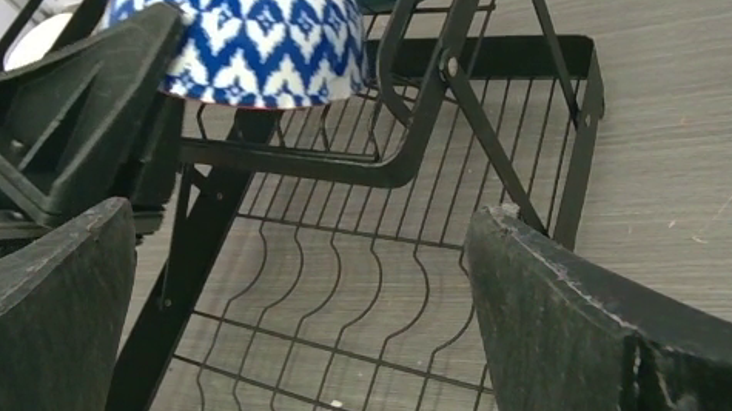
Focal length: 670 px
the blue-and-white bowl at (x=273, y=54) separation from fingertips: 100 millimetres.
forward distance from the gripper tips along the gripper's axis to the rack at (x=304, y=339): 114 millimetres.
